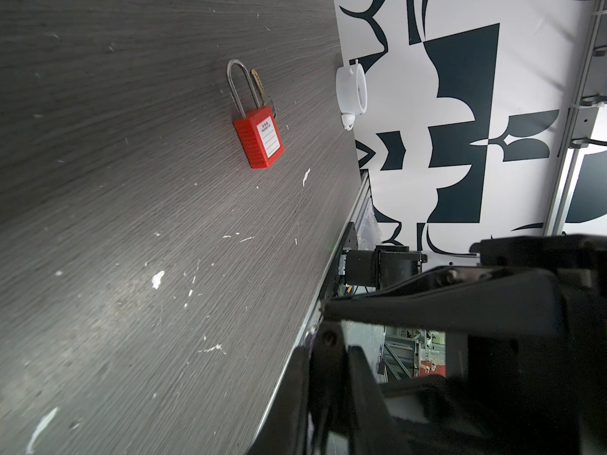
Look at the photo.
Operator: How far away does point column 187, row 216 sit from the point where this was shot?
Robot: roughly 0.195 metres
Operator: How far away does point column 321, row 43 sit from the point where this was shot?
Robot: roughly 0.410 metres
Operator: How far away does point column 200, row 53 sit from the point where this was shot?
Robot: roughly 0.201 metres
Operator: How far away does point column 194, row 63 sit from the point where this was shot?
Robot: roughly 0.197 metres
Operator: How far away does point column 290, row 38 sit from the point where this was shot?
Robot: roughly 0.323 metres
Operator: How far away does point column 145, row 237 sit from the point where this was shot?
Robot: roughly 0.168 metres
